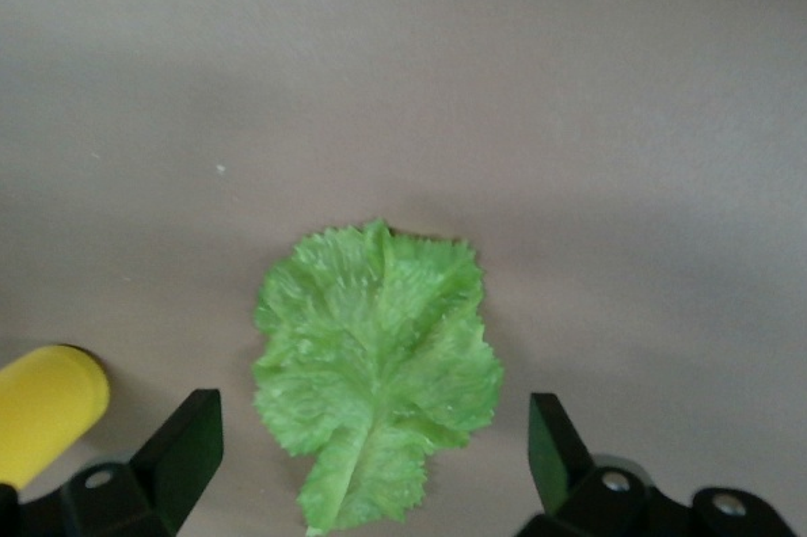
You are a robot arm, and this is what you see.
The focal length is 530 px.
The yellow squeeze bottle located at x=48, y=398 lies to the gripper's left.
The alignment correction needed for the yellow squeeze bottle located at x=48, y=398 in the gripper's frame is 150 mm to the left and 29 mm down.
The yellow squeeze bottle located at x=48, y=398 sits 229 mm from the camera.
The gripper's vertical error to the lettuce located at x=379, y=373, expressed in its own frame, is 24 mm down.
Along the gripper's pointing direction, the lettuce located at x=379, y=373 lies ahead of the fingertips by 78 mm.
